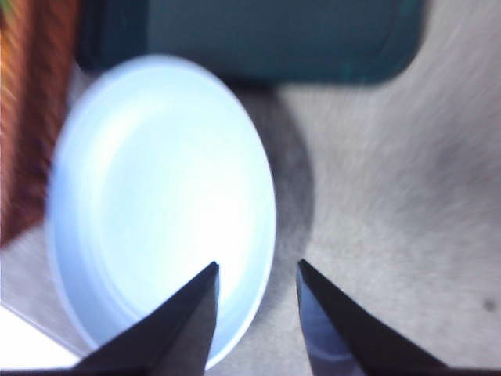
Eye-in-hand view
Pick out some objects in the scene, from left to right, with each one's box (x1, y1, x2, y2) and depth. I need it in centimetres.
brown woven basket: [0, 0, 80, 245]; 26.5 cm
white bowl: [47, 56, 276, 368]; 25.1 cm
dark green tray: [77, 0, 424, 83]; 21.0 cm

